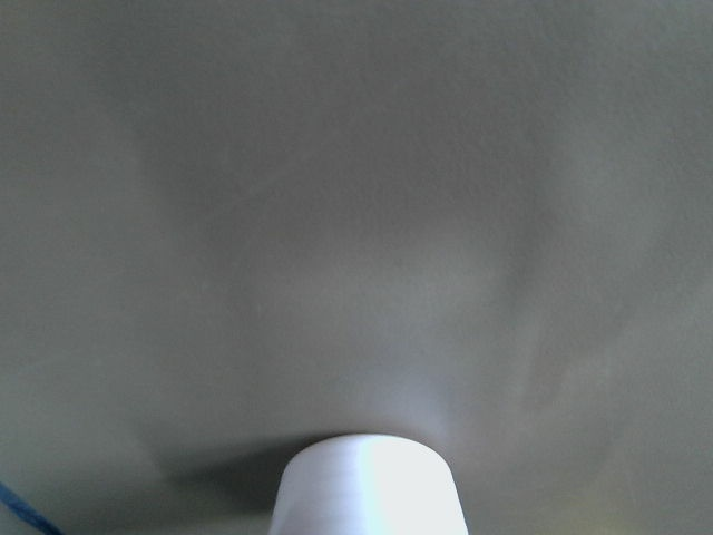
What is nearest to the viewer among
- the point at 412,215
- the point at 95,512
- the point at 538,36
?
the point at 538,36

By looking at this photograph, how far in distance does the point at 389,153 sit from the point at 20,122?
0.065 meters

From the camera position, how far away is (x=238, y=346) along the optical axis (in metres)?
0.134

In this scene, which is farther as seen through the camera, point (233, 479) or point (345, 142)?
point (233, 479)

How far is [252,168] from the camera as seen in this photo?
96 millimetres

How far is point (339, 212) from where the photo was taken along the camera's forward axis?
10.3 cm

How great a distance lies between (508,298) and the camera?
121 millimetres

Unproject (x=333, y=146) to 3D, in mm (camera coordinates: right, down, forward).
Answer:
(-4, -21, 93)

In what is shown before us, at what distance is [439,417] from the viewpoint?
15.9 cm

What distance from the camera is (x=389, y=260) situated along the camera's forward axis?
4.42 inches

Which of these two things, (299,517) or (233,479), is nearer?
(299,517)

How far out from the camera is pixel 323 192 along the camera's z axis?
10.0cm

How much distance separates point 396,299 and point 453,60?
5.7 cm

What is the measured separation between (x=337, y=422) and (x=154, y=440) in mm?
61

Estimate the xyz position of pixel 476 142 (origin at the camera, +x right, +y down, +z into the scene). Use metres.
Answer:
(0.021, -0.022, 0.092)

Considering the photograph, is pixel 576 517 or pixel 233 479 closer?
pixel 233 479

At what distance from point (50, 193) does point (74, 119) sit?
19 millimetres

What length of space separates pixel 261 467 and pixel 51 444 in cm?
6.9

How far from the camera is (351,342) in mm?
133

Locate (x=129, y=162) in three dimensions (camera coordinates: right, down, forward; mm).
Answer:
(-42, -19, 95)

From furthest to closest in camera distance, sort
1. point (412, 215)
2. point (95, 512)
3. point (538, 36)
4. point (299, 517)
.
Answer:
1. point (95, 512)
2. point (299, 517)
3. point (412, 215)
4. point (538, 36)

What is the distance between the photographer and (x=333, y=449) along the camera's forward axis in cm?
15.9
